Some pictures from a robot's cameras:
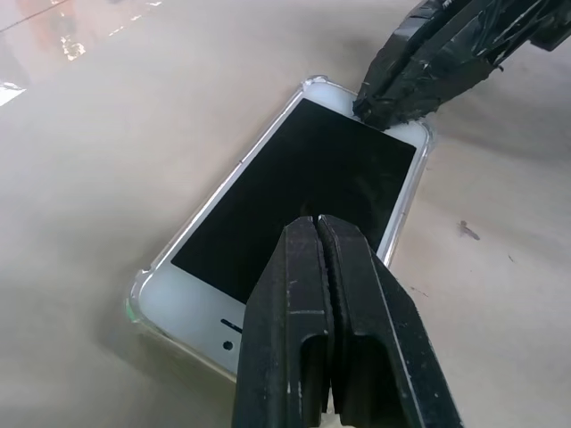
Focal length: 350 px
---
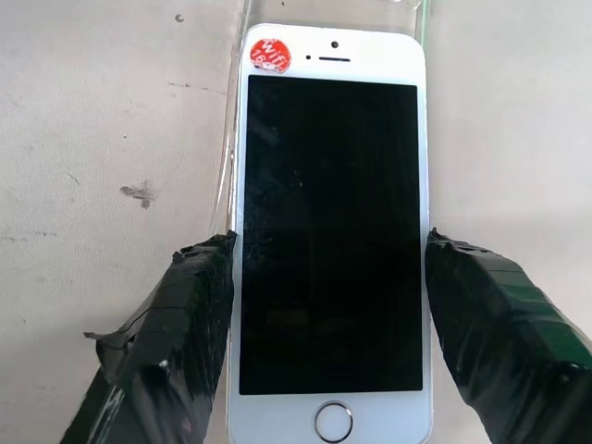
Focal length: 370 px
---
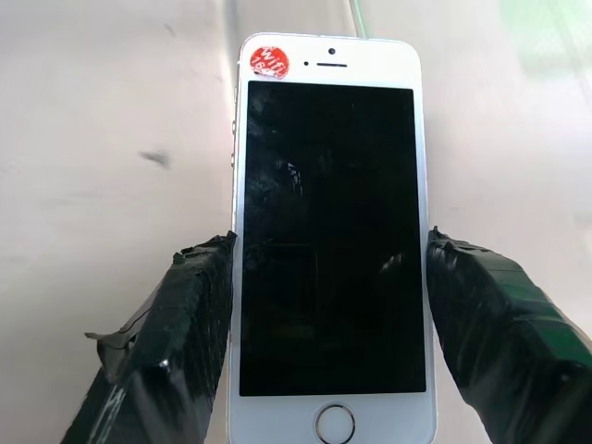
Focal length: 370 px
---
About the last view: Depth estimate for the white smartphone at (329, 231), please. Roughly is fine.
Roughly 4 inches from the viewpoint.
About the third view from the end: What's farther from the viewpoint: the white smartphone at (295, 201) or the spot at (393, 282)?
The more distant is the white smartphone at (295, 201).
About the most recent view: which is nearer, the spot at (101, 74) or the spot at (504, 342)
The closer one is the spot at (504, 342).
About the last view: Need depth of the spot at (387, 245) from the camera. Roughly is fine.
Somewhere near 4 inches.
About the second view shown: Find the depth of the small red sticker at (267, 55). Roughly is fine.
Maybe 4 inches.
